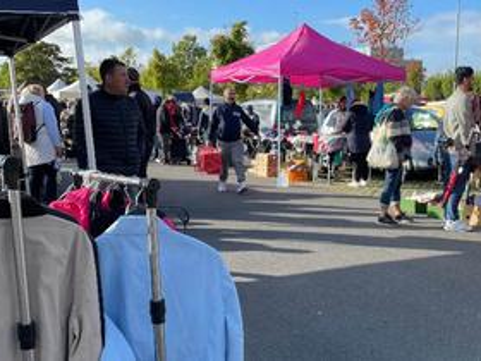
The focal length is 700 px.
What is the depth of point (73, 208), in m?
3.16
